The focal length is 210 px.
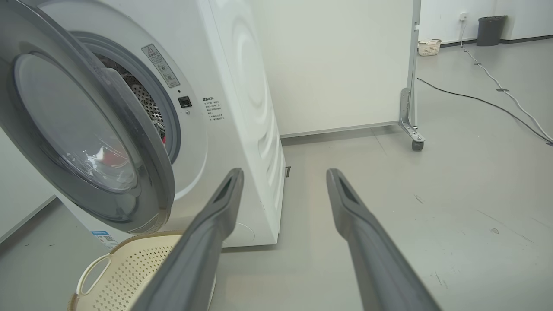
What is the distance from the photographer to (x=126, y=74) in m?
0.385

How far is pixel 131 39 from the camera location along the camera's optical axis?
340 mm

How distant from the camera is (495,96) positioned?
3.752ft

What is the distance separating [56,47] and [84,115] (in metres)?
0.318

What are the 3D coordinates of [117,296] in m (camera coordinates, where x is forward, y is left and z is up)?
(0.512, 0.395, -0.357)

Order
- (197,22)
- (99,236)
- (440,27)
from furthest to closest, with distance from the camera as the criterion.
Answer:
(440,27), (99,236), (197,22)

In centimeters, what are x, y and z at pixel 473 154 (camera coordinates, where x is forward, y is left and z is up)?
(78.4, -75.3, -0.3)

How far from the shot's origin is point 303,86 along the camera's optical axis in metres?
0.920

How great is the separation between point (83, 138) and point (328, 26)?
83.3cm

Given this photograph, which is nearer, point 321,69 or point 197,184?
point 197,184

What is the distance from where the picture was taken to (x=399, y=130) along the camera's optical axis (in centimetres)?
103.1

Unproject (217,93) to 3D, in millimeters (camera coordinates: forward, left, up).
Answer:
(367, 101, 103)

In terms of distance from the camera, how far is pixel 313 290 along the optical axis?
489 millimetres

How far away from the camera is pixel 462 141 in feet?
2.831

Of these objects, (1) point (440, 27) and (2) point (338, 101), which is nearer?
(2) point (338, 101)

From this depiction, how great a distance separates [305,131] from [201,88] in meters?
0.740

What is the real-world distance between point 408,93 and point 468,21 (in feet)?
7.718

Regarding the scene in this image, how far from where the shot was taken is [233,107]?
38.7 centimetres

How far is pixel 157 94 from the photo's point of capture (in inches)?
15.47

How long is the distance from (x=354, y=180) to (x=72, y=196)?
0.828 meters

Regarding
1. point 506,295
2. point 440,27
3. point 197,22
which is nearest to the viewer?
point 197,22

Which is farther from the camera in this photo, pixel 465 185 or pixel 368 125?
pixel 368 125

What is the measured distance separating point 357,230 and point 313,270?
53.2cm
